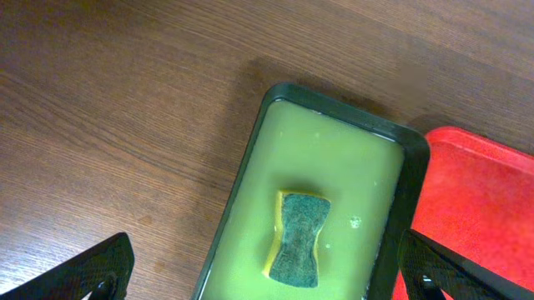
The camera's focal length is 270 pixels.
In which direction and by how much should the end effector translate sideways to align with the sponge at (x=303, y=208) (inches)?
Right 1.4 inches
I need to center on the red tray at (x=476, y=207). Shift left or right?
Right
Along the line the hand is pointing, how far ahead of the fingertips does the sponge at (x=303, y=208) lie (inches)?
Approx. 6.1 inches
